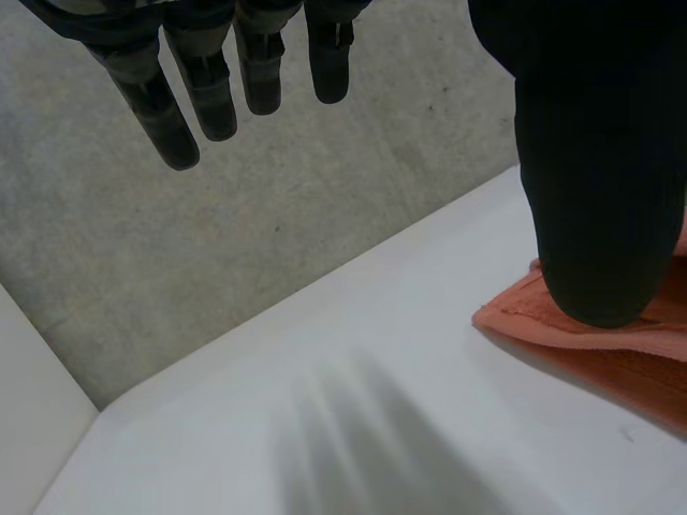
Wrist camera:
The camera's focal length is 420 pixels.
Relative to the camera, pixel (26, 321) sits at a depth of 22.1 in.
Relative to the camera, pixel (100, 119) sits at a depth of 22.4 in.
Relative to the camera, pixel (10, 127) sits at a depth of 21.5 in.
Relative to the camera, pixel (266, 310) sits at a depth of 25.8 in.
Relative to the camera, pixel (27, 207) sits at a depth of 22.2 in.
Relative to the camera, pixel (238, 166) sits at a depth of 24.4 in.
